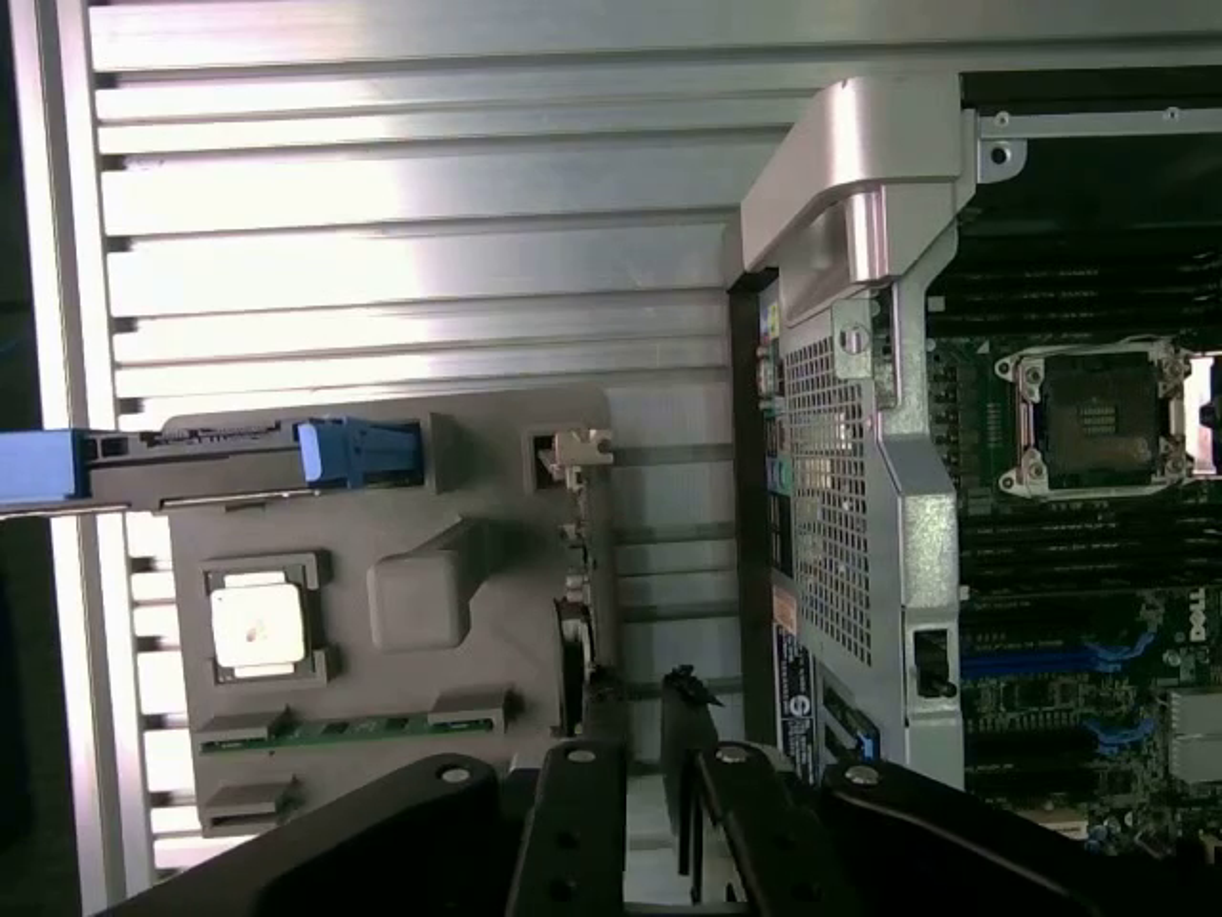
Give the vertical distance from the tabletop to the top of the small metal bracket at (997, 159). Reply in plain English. Its top is 16.4 cm up.
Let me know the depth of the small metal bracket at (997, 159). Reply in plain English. I'd estimate 21.5 cm.
